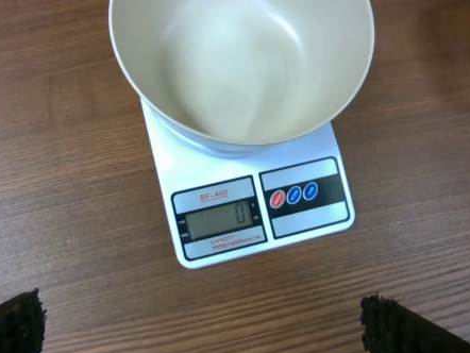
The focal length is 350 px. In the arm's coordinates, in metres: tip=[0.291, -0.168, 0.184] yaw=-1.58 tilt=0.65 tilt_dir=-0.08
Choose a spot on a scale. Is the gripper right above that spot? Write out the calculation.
Scale: pixel (251, 203)
Where the gripper would land: (196, 278)
Gap right in the image ≈ 0.043 m
Gap up in the image ≈ 0.059 m
Image right, in the arm's axes = (cos(yaw), sin(yaw)) = (cos(-1.58), sin(-1.58)) = (-0.009, -1.000)
Image up, in the arm's axes = (-sin(yaw), cos(yaw)) = (1.000, -0.009)
Move = gap right × image right + gap up × image up = 0.043 × (-0.009, -1.000) + 0.059 × (1.000, -0.009) = (0.059, -0.044) m
New position = tip + move = (0.291, -0.168) + (0.059, -0.044) = (0.350, -0.212) m
Length of the move = √(0.059² + (-0.044)²) = 0.074 m
Lined up (within 0.02 m)? 0.074 ≥ 0.02, so no
